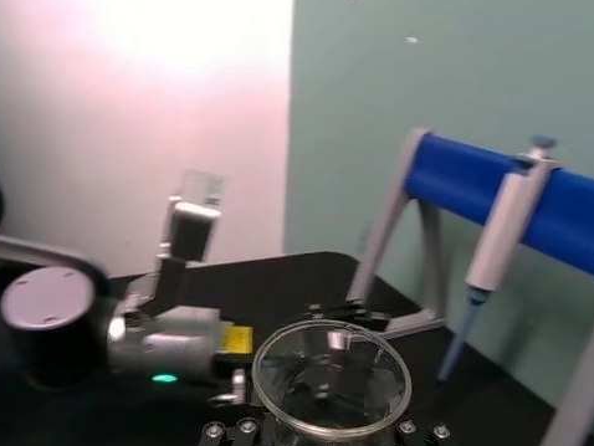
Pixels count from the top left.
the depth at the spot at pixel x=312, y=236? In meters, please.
1.051
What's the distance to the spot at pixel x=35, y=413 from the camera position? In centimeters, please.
47.2
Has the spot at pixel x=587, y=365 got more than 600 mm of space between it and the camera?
No.
